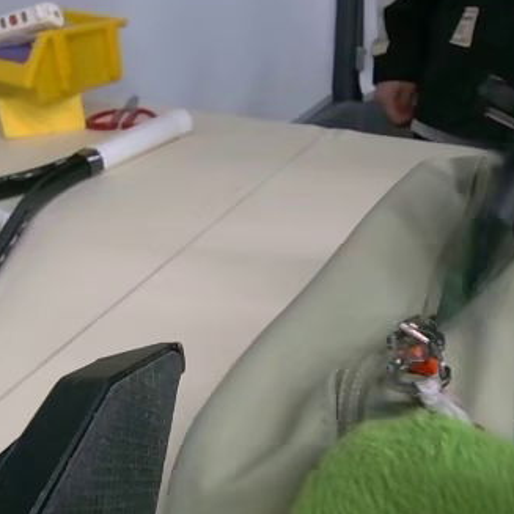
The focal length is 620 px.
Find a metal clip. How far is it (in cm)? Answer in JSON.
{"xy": [415, 343], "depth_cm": 13.5}
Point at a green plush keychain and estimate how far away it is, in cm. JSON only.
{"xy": [425, 469], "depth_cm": 10.9}
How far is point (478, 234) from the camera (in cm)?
20.3
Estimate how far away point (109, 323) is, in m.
0.422
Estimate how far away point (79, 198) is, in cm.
58.9
